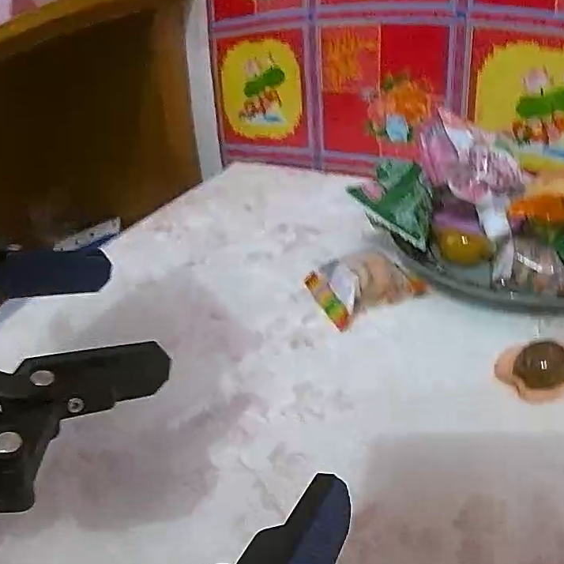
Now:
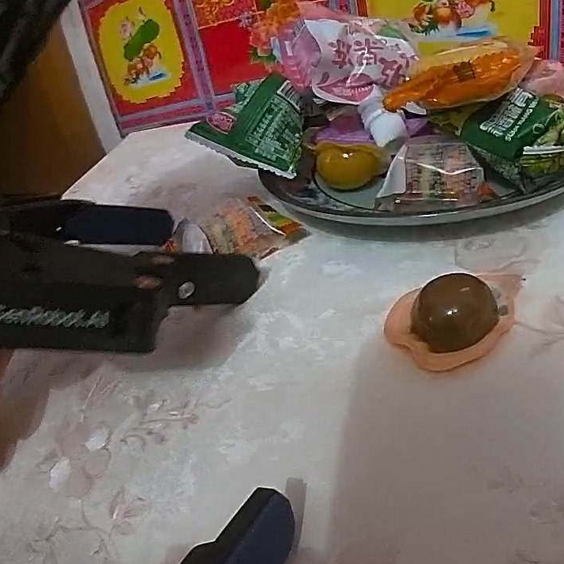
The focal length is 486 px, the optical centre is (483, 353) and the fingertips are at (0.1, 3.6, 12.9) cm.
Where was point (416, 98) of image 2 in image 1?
[531, 214]
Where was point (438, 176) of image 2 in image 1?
[533, 271]
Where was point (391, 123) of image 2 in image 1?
[500, 223]
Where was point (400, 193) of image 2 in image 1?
[506, 277]
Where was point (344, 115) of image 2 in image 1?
[456, 204]
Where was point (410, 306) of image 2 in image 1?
[514, 357]
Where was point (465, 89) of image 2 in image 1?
out of view
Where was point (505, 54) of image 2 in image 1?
out of view
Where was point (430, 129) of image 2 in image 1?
[526, 231]
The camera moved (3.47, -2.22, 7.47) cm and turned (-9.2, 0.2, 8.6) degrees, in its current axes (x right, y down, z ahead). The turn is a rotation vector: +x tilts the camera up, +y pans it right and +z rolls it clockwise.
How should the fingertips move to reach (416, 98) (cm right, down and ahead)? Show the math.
In image 1: (531, 214)
Lens distortion: too large to triangulate
Depth ≈ 15.8 cm
Right of the camera ≈ -2.4 cm
Down from the camera ≈ -9.3 cm
Offset = (right, down, depth) − fingertips = (-2.4, -9.3, 15.8) − (0.1, 3.6, 12.9) = (-2.5, -12.9, 2.9) cm
Would closing now pinch that exact spot? no
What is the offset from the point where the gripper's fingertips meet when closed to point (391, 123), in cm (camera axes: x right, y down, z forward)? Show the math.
In image 1: (500, 223)
Lens distortion: too large to triangulate
Depth ≈ 19.2 cm
Right of the camera ≈ -4.0 cm
Down from the camera ≈ -10.0 cm
Offset = (right, down, depth) − fingertips = (-4.0, -10.0, 19.2) − (0.1, 3.6, 12.9) = (-4.1, -13.6, 6.3) cm
Would closing now pinch that exact spot? no
